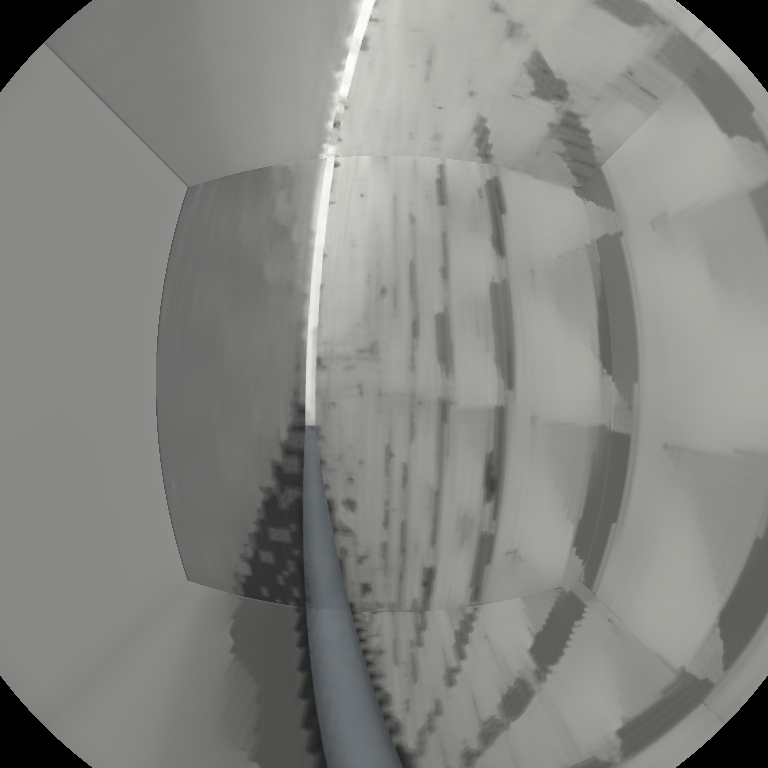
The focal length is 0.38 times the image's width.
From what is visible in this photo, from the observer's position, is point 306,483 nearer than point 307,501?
No

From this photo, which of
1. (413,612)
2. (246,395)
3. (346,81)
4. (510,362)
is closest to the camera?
(510,362)

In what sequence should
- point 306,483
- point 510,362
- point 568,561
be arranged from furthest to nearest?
point 306,483
point 510,362
point 568,561

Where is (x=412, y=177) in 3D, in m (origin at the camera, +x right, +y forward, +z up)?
(0.024, 0.200, 0.173)

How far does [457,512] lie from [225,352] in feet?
0.409

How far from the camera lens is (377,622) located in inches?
11.00

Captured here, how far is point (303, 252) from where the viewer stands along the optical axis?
58.0cm

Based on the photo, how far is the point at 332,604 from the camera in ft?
1.721

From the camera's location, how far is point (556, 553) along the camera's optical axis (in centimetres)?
6.8

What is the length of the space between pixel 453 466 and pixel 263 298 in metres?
0.141

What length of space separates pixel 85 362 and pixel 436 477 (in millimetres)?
161

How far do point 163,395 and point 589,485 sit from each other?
0.338ft

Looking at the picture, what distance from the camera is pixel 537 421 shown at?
85 mm

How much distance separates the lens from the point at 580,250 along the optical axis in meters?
0.064

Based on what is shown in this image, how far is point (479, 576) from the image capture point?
0.347ft

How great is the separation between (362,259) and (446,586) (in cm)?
42.0

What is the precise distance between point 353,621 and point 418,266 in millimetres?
659

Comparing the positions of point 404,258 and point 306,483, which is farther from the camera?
point 306,483

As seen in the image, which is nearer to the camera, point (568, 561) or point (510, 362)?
point (568, 561)

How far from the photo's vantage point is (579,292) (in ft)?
0.220

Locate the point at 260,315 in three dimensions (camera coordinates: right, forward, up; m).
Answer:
(-0.070, 0.151, 0.039)

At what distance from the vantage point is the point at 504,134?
0.282 ft

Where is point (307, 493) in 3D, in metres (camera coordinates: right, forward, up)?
(-0.336, 1.186, -0.481)
